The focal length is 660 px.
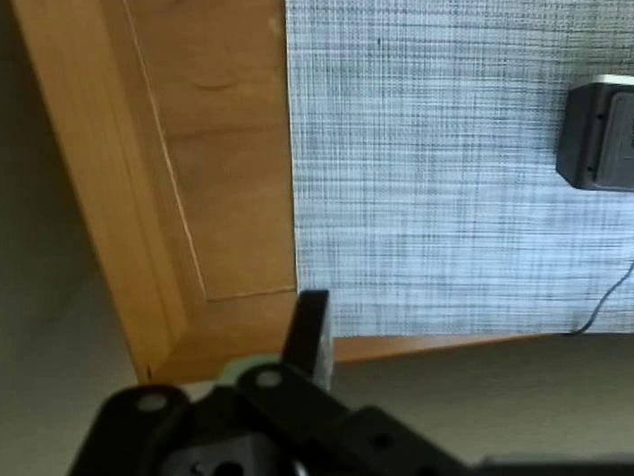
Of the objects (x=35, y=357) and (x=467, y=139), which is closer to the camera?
(x=467, y=139)

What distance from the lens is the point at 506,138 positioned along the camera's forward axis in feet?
1.68

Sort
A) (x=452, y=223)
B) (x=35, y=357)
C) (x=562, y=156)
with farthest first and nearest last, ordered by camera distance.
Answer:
(x=35, y=357), (x=452, y=223), (x=562, y=156)

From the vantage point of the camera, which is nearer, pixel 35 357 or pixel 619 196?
pixel 619 196

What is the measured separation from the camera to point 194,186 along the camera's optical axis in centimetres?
55.3

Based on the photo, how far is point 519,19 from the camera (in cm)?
47.5

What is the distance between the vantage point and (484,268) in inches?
22.19

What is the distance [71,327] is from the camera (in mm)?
874

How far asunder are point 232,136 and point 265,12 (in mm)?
100

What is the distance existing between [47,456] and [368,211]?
1.361 ft

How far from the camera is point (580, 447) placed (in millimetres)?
561

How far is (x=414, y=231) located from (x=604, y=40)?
0.21 m

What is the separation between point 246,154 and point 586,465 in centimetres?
46.6

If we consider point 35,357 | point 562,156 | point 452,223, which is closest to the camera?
point 562,156

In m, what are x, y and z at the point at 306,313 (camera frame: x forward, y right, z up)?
(0.142, -0.002, -0.016)

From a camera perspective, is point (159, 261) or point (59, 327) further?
point (59, 327)

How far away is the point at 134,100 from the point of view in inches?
20.69

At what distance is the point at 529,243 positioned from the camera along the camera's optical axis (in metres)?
0.55

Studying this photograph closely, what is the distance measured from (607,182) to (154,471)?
432 mm

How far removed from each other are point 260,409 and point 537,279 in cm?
49.8

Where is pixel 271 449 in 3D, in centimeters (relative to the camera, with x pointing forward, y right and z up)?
(11.3, -0.8, -3.6)

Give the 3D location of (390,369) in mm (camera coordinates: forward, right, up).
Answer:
(680, 77, -136)

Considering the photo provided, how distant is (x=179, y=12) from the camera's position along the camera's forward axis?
1.622 ft
